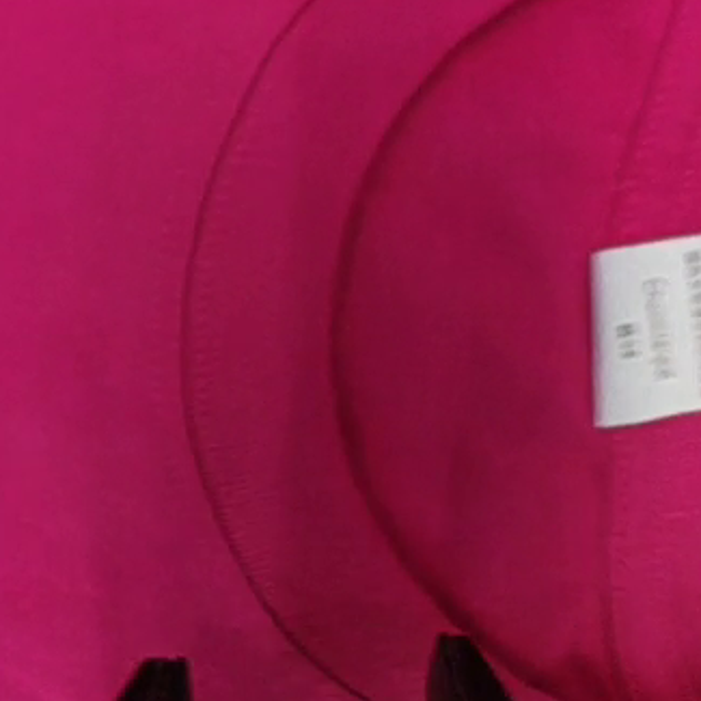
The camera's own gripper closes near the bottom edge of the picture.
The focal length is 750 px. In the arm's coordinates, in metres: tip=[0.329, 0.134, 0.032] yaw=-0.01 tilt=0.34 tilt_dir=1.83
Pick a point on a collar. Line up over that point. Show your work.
Collar: pixel (266, 341)
Going straight down, the gripper lands at: (297, 628)
Gap right in the image ≈ -0.004 m
Gap up in the image ≈ 0.045 m
Image right, in the arm's axes = (cos(yaw), sin(yaw)) = (cos(-0.01), sin(-0.01)) = (1.000, -0.010)
Image up, in the arm's axes = (-sin(yaw), cos(yaw)) = (0.010, 1.000)
Move = gap right × image right + gap up × image up = -0.004 × (1.000, -0.010) + 0.045 × (0.010, 1.000) = (-0.004, 0.045) m
Goal = tip + move = (0.329, 0.134) + (-0.004, 0.045) = (0.325, 0.179) m
Length of the move = √((-0.004)² + 0.045²) = 0.045 m
Lined up already (within 0.02 m)? 0.045 ≥ 0.02, so no
